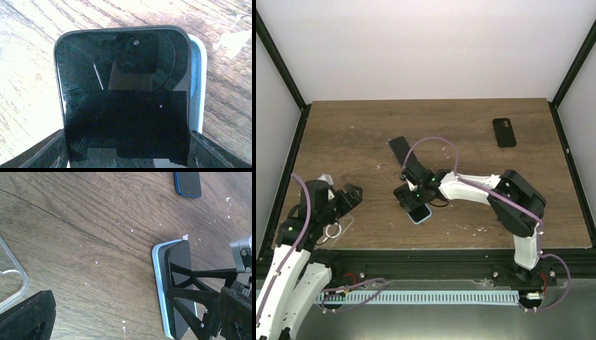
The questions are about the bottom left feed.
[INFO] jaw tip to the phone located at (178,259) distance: 21.7 cm
